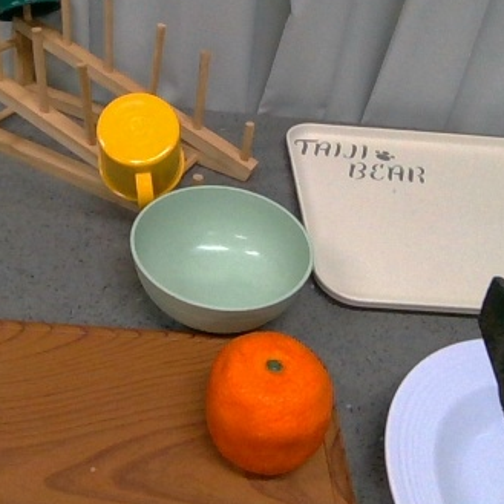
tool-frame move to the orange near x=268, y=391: right: 4.5 cm, down: 19.5 cm and forward: 15.2 cm
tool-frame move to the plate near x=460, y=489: right: 16.5 cm, down: 27.1 cm and forward: 14.3 cm
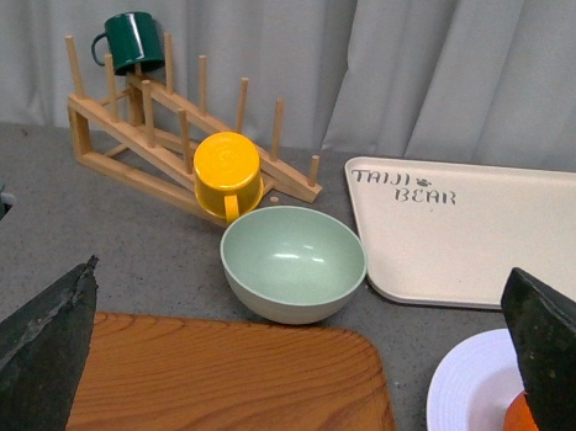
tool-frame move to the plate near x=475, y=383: right: 17.2 cm, down: 26.1 cm and forward: 18.3 cm
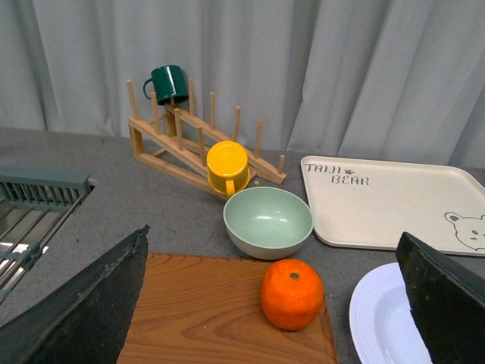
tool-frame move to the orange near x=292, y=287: right: 4.5 cm, down: 19.5 cm and forward: 15.3 cm
